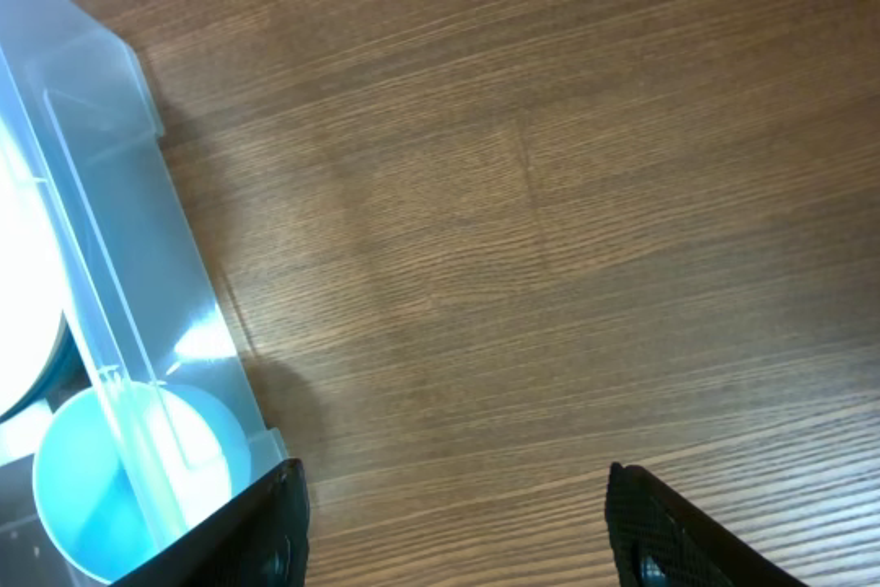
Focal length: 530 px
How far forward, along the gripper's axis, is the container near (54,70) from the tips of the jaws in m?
Something like 0.197 meters.
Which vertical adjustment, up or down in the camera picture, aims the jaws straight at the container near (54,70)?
Up from the camera's view.
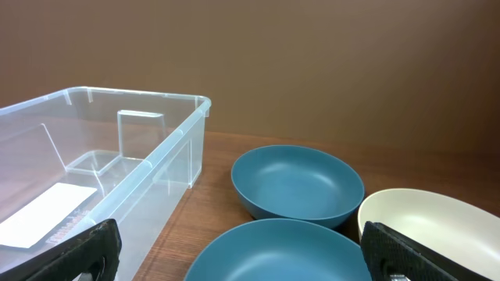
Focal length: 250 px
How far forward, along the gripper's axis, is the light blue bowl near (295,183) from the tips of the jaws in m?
Something like 0.303 meters.
